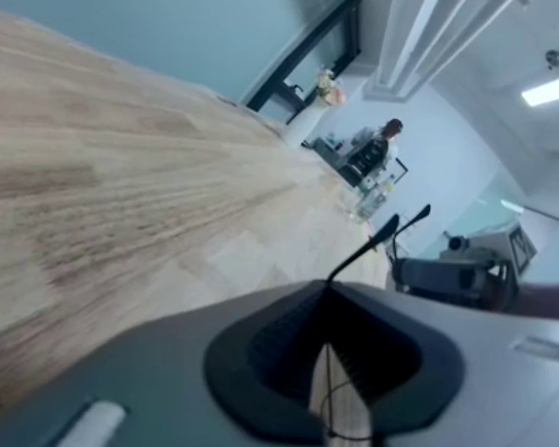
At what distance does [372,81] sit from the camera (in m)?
2.193

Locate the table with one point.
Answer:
(79, 190)

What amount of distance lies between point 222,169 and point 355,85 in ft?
7.373

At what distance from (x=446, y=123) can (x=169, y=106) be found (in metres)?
3.705

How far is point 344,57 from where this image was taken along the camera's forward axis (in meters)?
1.757

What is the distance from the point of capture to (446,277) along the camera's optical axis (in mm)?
163

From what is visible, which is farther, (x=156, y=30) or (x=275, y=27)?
(x=275, y=27)

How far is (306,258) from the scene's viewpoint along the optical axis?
32.6cm

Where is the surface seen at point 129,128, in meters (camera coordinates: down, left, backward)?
(-0.112, 0.200, -0.239)

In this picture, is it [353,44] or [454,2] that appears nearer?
[454,2]

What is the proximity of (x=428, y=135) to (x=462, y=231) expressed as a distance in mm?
1717

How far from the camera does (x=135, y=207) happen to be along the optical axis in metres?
0.185

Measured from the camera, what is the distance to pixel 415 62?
1.442 metres

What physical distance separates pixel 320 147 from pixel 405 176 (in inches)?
57.93

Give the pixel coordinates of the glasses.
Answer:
(394, 225)

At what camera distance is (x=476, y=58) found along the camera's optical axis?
1729 millimetres

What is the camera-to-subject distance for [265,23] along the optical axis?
844mm

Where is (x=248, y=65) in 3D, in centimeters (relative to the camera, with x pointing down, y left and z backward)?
(-93.6, 22.8, -108.4)
